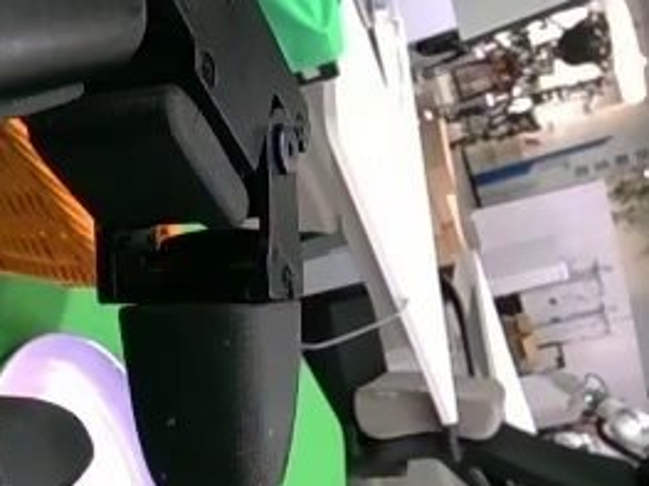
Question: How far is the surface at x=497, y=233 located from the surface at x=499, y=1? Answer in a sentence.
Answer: The segment joining the surface at x=497, y=233 and the surface at x=499, y=1 has a length of 429 centimetres.

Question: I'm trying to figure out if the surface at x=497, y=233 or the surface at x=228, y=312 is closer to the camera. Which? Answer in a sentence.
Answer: Of the surface at x=228, y=312 and the surface at x=497, y=233, the one nearer the lens is the surface at x=228, y=312.

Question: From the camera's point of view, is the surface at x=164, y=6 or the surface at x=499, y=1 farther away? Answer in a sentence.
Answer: Of the pair the surface at x=499, y=1 and the surface at x=164, y=6, the one farther out is the surface at x=499, y=1.

